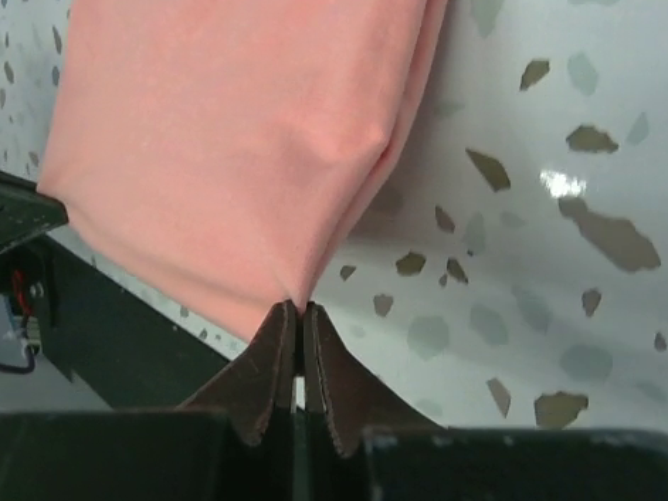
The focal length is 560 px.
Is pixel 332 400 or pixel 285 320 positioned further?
pixel 285 320

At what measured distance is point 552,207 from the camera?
166 mm

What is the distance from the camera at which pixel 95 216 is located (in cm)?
27.7

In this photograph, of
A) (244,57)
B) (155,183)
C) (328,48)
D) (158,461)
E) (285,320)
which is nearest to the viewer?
(158,461)

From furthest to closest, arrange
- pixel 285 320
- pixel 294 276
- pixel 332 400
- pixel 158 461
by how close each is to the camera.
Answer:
pixel 294 276 → pixel 285 320 → pixel 332 400 → pixel 158 461

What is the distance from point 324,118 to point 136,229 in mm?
114

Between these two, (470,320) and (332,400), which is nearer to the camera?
(332,400)

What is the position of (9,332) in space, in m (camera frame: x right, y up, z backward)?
(-0.356, -0.090, -0.592)

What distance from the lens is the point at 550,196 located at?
0.542 feet

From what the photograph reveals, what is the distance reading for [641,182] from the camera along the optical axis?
0.148 m

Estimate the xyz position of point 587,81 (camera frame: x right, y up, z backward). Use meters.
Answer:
(0.068, 0.045, -0.151)

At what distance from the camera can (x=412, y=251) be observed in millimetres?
205

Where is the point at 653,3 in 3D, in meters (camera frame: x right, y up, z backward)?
(0.077, 0.060, -0.137)

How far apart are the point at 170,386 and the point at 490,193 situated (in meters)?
0.259

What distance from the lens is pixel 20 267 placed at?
0.497 m

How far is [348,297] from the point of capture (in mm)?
233

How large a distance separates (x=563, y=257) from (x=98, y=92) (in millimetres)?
238

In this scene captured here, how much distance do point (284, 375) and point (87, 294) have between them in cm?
37.7

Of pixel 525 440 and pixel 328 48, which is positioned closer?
pixel 525 440

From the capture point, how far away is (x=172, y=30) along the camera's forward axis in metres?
0.242

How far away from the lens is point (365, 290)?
226 mm

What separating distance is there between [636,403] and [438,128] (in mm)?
101

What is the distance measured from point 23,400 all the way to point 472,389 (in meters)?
0.593
